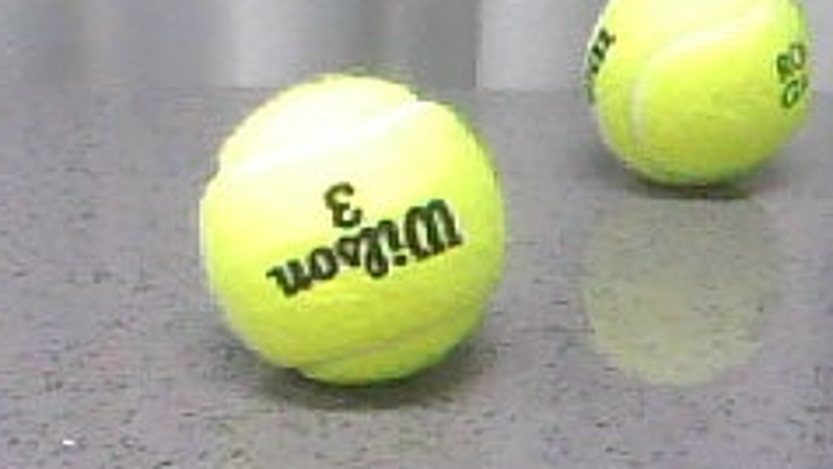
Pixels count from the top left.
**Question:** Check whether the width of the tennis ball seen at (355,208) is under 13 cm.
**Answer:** Yes.

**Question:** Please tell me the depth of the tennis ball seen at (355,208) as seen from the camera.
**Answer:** 34.5 cm, roughly.

